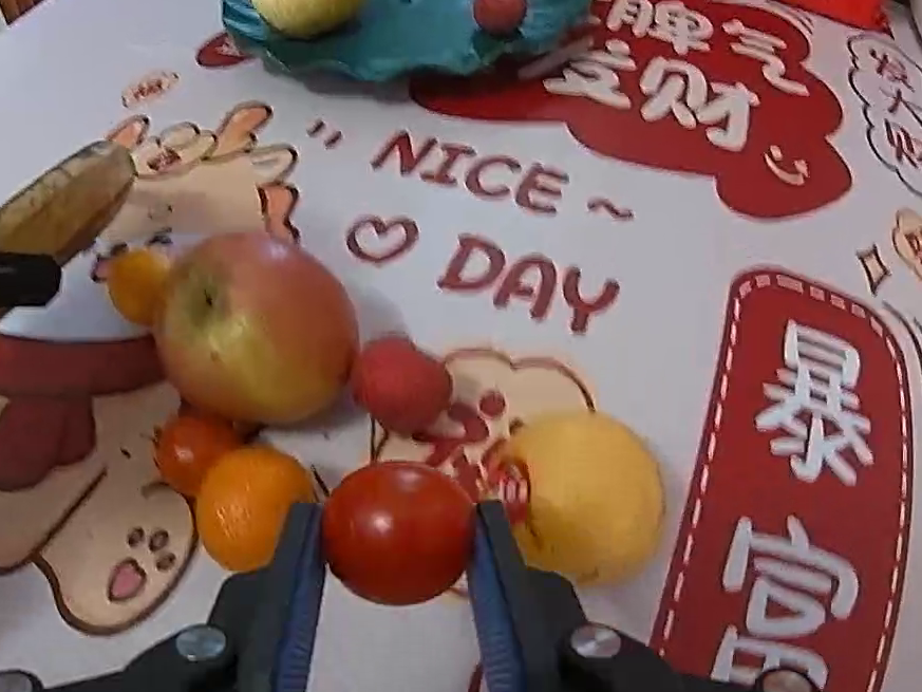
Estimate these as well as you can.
Query: Which direction would be a mistaken instruction for sliding from the red apple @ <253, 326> over to the small red tomato @ <400, 522> in this image, right or left?
Result: left
Query: Which direction, right or left, is a sideways-moving arm going if it passes over the small red tomato @ <400, 522> before the red apple?
Result: left
Query: Were both items moved onto the same ray from the camera without changing their distances, which would be the occluder, the small red tomato @ <400, 522> or the red apple?
Result: the small red tomato
Query: Assuming the red apple and the small red tomato @ <400, 522> were identical in real size, which would cover more pixels, the red apple or the small red tomato @ <400, 522>?
Result: the small red tomato
Query: Suppose the photo is turned upside down. Does the small red tomato @ <400, 522> end up nearer the top than the red apple?
Result: yes
